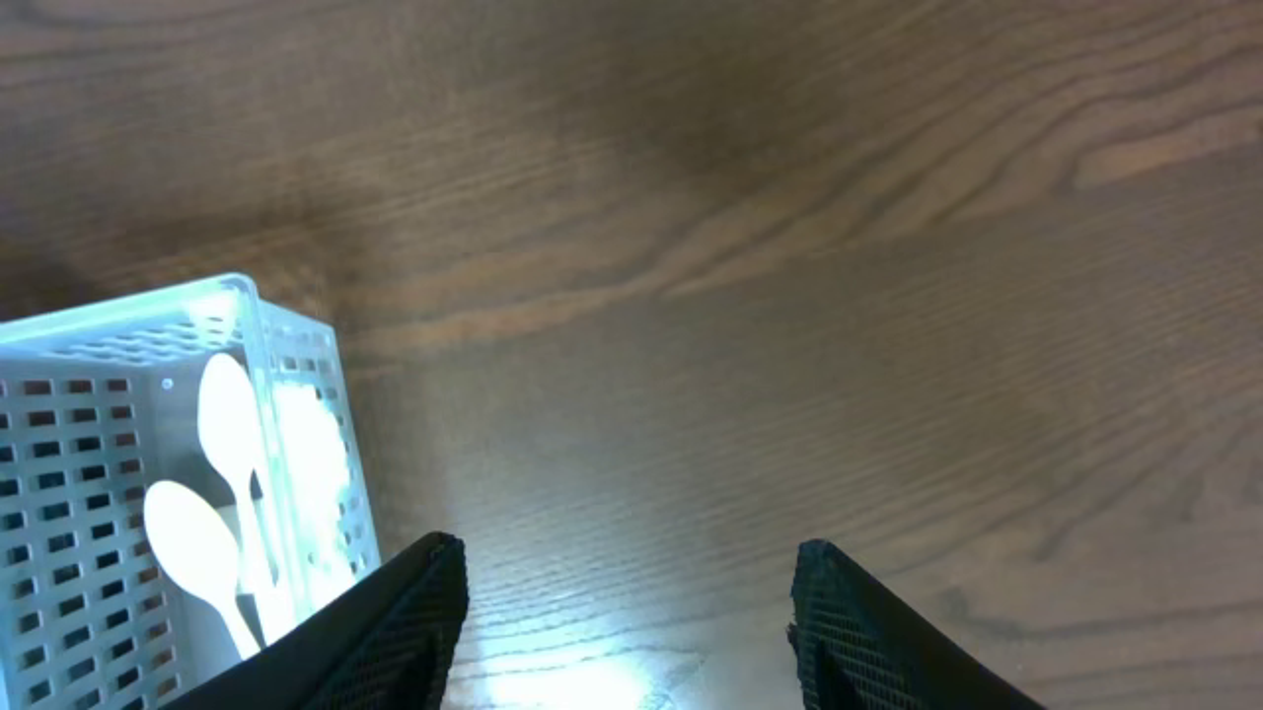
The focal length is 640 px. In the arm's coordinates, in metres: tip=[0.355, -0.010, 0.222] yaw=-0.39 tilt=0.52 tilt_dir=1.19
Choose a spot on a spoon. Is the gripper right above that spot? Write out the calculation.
Spoon: pixel (190, 535)
Where the gripper would land: (629, 460)
Error right in the picture ~ -0.211 m
Error up in the picture ~ -0.037 m
Picture right, in the arm's axes = (cos(yaw), sin(yaw)) = (cos(-0.39), sin(-0.39)) = (0.925, -0.380)
Picture up, in the arm's axes = (-sin(yaw), cos(yaw)) = (0.380, 0.925)
Move = error right * picture right + error up * picture up = -0.211 * (0.925, -0.380) + (-0.037) * (0.380, 0.925) = (-0.209, 0.046) m
New position = tip + move = (0.355, -0.010) + (-0.209, 0.046) = (0.146, 0.036) m
Length of the move = sqrt((-0.209)**2 + 0.046**2) = 0.214 m
Lined up (within 0.02 m)? 0.214 >= 0.02, so no
